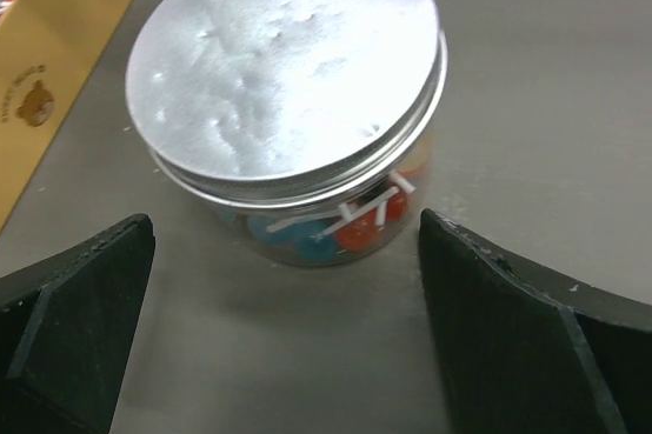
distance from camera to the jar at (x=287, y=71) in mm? 109
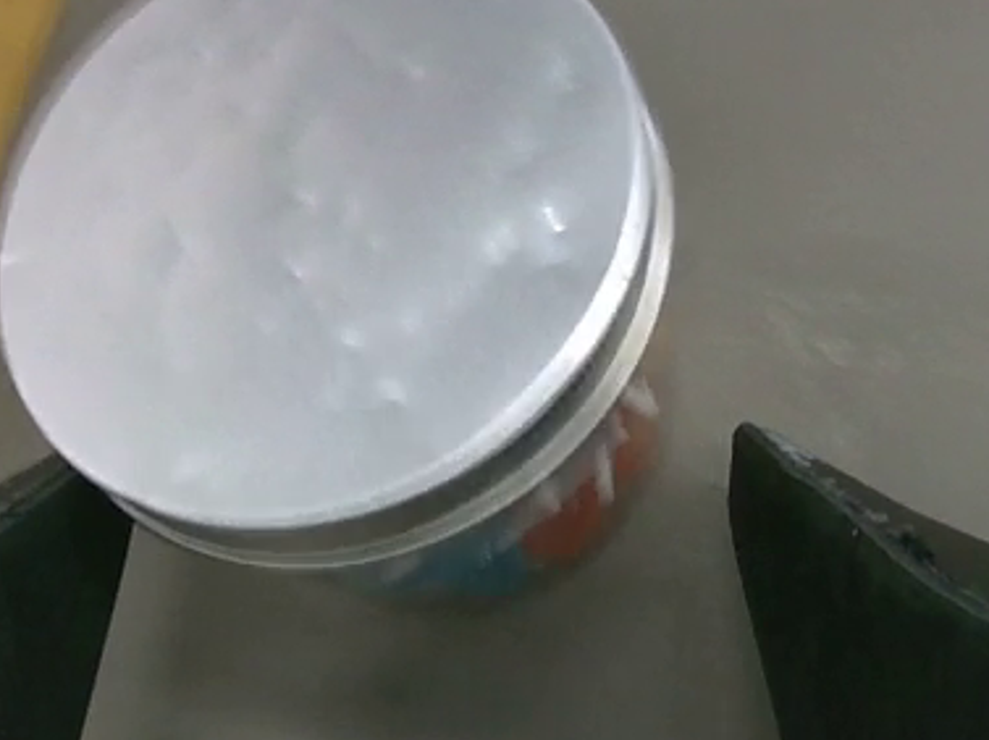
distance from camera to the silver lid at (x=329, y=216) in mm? 104
